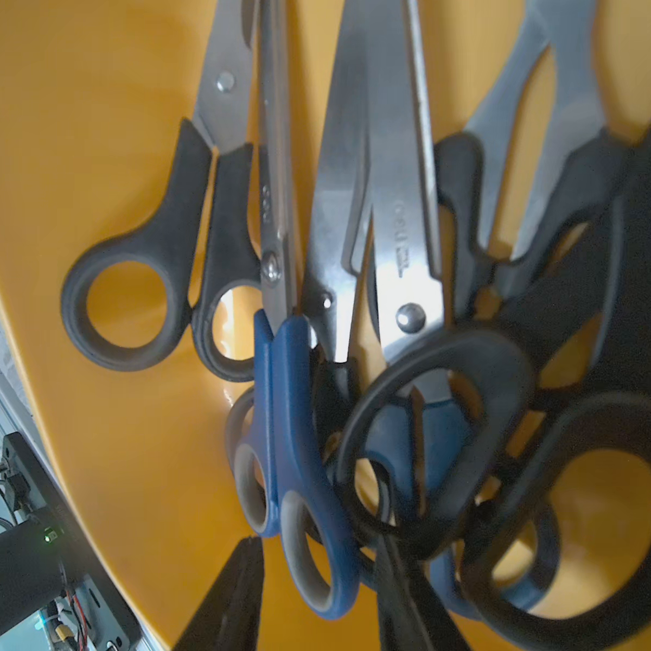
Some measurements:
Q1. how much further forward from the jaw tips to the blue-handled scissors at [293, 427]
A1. The blue-handled scissors at [293, 427]: 0.5 in.

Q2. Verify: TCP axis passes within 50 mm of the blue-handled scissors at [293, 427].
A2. yes

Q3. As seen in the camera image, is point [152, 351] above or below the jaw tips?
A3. In the camera image, point [152, 351] is above the jaw tips.

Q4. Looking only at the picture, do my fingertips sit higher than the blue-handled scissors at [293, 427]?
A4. No.

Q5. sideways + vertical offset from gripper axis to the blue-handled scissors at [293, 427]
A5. Move 0.3 in to the left and 1.0 in up.

